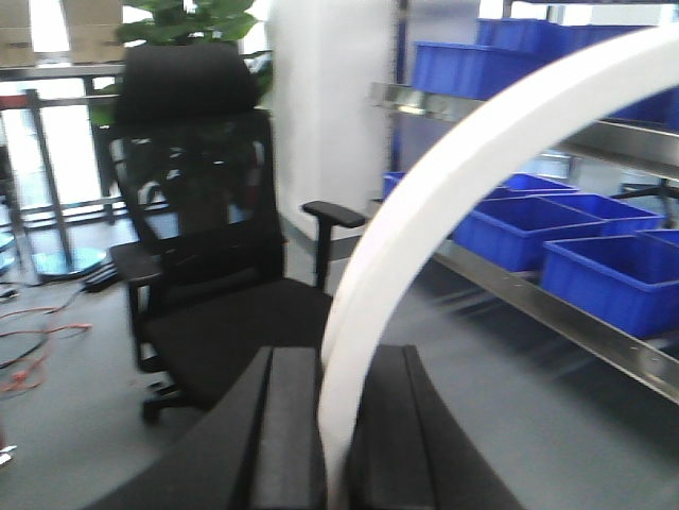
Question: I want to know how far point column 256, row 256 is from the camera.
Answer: about 1585 mm

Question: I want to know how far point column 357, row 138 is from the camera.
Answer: about 2348 mm

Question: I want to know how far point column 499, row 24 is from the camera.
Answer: about 1979 mm

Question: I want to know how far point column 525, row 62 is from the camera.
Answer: about 1737 mm

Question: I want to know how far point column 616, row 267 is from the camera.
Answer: about 1701 mm

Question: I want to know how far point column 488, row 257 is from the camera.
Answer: about 1811 mm

